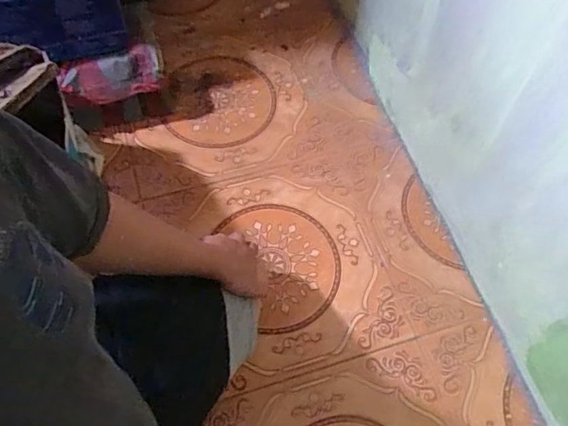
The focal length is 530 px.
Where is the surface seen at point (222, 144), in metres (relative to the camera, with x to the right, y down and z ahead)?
(-0.126, -0.140, 1.089)

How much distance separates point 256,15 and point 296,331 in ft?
2.531

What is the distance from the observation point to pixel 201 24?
1.267 m

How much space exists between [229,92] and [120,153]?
267mm

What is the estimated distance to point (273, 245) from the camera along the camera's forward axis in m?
0.982

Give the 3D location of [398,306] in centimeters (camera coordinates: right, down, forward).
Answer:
(20.0, 16.5, 93.5)

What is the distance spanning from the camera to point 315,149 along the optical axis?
42.74 inches

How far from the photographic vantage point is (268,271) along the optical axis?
958 mm

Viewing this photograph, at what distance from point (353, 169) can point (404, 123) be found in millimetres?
144

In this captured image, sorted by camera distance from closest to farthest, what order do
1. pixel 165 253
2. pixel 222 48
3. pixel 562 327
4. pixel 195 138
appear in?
pixel 165 253
pixel 562 327
pixel 195 138
pixel 222 48

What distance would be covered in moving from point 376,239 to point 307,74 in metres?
0.414

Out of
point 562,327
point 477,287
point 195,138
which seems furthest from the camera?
point 195,138

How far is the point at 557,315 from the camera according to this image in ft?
2.477

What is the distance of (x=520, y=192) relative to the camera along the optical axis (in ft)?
2.531

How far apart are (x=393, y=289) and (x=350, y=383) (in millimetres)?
184

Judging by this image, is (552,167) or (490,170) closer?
(552,167)

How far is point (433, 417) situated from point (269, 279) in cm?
35.2

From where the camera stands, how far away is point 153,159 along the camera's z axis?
3.472ft

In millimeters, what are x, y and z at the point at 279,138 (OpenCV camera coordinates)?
(-10, -155, 1098)

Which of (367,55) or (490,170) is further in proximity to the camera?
(367,55)

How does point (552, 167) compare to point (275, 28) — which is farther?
point (275, 28)

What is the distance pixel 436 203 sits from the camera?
3.390 ft

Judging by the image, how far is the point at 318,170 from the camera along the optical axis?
1063mm
